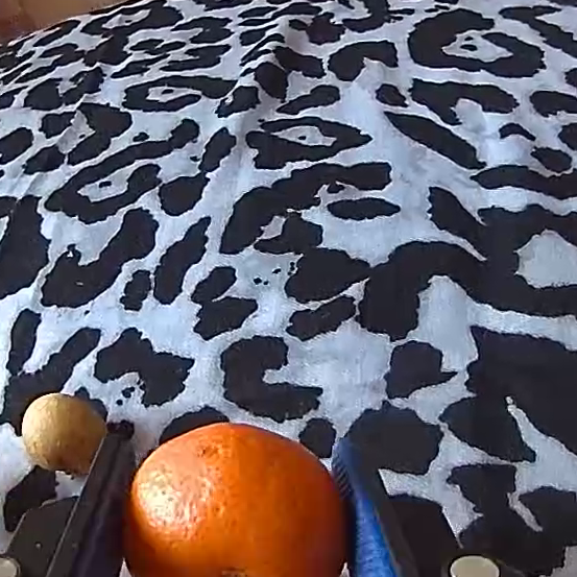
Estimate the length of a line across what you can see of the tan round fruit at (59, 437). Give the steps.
Actual size ≈ 2.4 cm
Edge pixels: (49, 469), (73, 396)
Apparent size = √((73 - 49)² + (469 - 396)²) = 77 px
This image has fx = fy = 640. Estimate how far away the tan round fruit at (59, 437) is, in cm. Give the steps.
Depth = focal length · actual size / apparent size = 640 · 2.4 / 77 = 19.9 cm
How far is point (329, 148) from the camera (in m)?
0.271
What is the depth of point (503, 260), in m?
0.207
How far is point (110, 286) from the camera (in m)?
0.259
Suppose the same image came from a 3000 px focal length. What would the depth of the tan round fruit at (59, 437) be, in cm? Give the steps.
Depth = focal length · actual size / apparent size = 3000 · 2.4 / 77 = 93.5 cm
